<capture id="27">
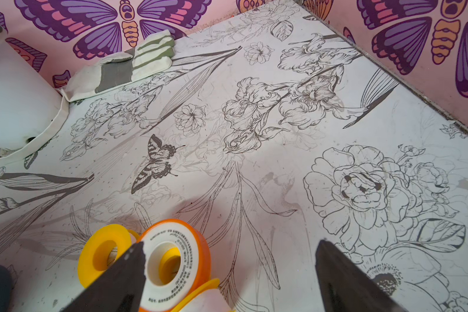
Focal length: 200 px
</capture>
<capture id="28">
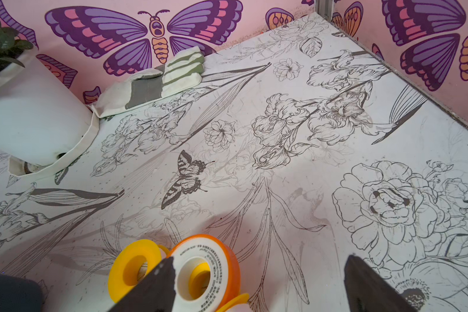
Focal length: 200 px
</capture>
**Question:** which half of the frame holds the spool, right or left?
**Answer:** Left

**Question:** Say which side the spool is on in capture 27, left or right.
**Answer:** Left

